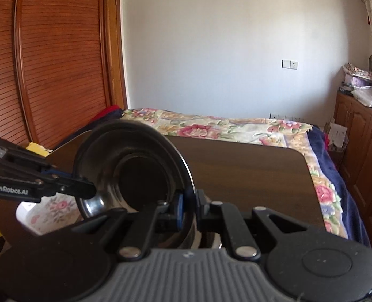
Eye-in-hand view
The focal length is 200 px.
Camera distance of the bed located at (228, 126)? Give it in meters.
=> 1.32 meters.
Checking: how far is point (177, 205) from my camera right now? Give it in meters.
=> 0.11 meters.
What's the range from the camera to point (341, 174)? Give it in meters.
=> 1.45 meters.
distance camera point (207, 50)
Give it in meters.
=> 1.91 meters.
Please report the distance between the lens and point (227, 180). Give it in meters.
=> 0.36 meters.
